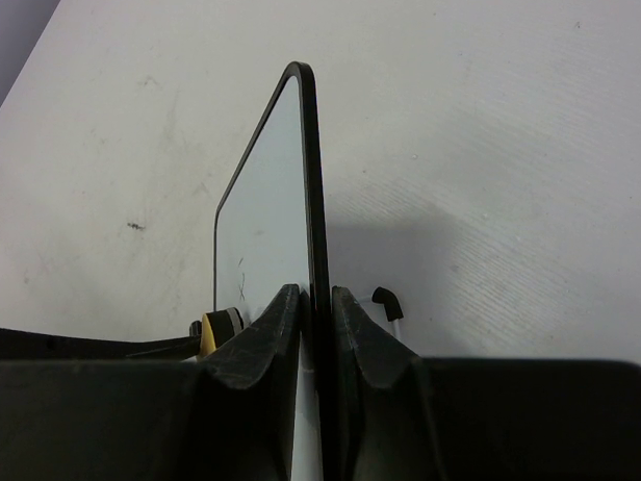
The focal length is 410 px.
Taking 0.46 m as the threshold, is point (483, 171) beyond it from the camera? (Y/N)
Answer:
N
How far is point (400, 250) located from point (163, 187)?
Answer:
The distance is about 0.249 m.
Find the distance between point (477, 121) and the camera.
Answer:
It's about 0.275 m away.
I want to know how far point (138, 166) is from the camera.
Answer:
That's 0.427 m.
Which one is more distant from the lens: point (400, 250) or point (325, 138)?
Answer:
My answer is point (325, 138).
Estimate the camera's range to point (163, 187).
Answer:
Point (163, 187) sits about 0.402 m away.
